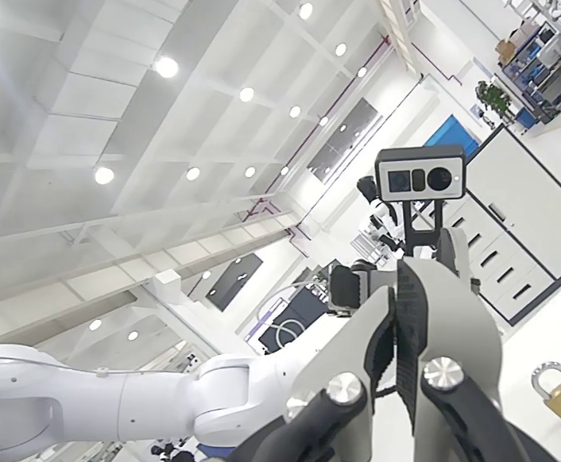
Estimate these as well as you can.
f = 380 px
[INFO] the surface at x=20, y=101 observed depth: 3.88 metres.
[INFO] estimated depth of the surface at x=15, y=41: 3.54 metres.
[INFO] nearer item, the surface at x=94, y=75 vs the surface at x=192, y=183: The surface at x=94, y=75.
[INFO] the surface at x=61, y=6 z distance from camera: 3.53 metres.
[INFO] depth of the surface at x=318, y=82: 6.33 metres.
